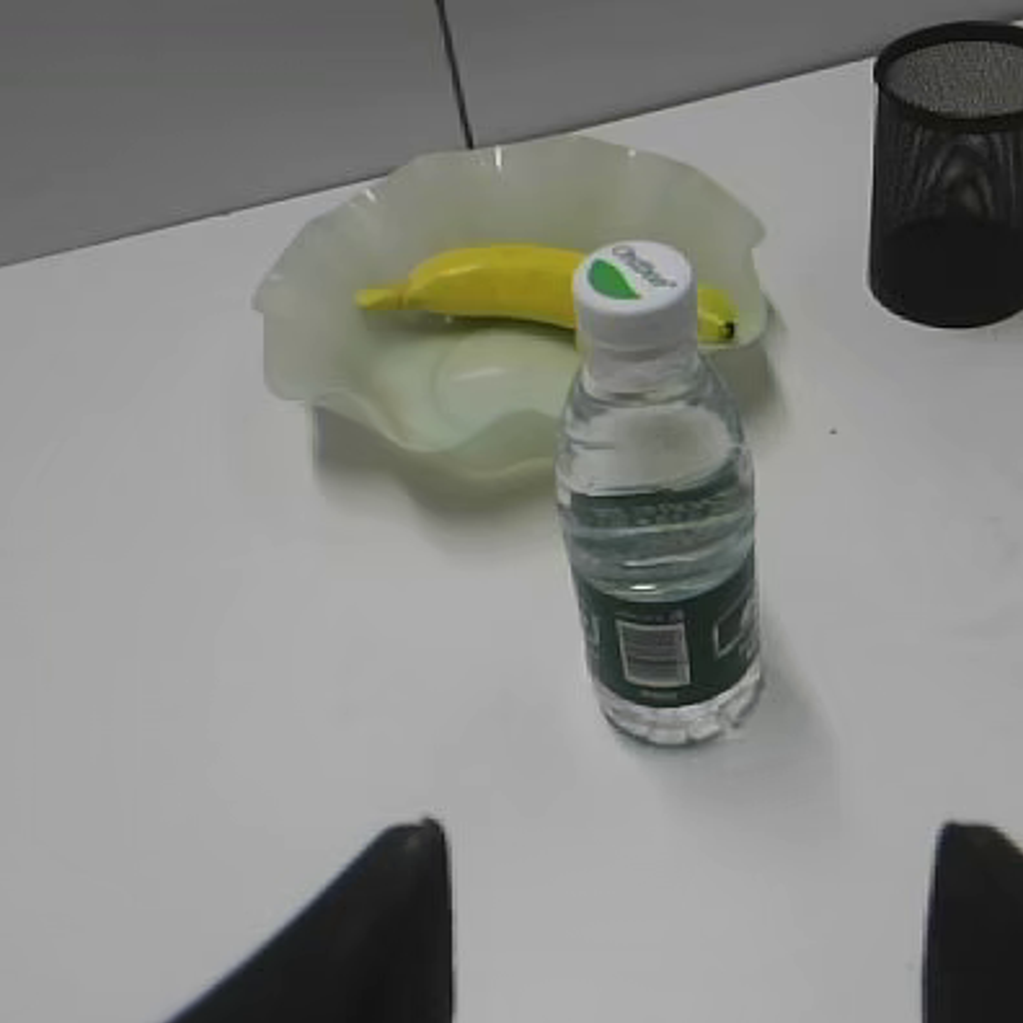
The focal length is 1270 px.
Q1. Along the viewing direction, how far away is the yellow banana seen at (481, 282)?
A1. The depth is 56.5 cm.

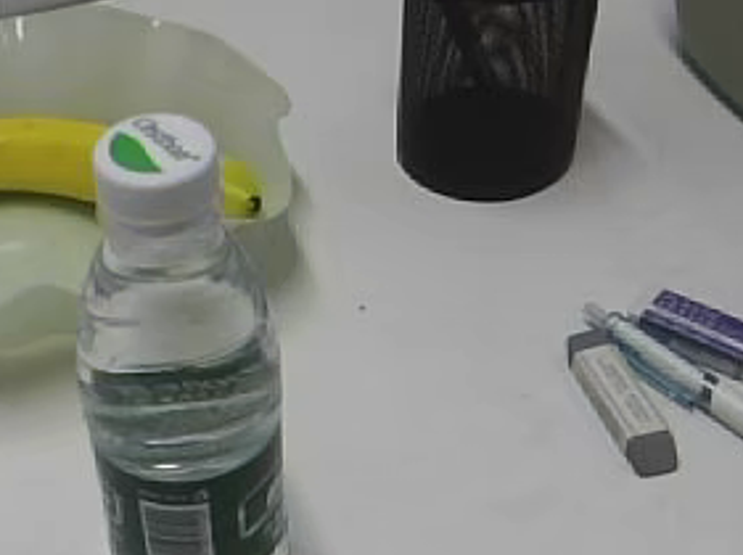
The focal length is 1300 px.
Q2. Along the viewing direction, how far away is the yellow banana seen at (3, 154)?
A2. The depth is 56.6 cm.

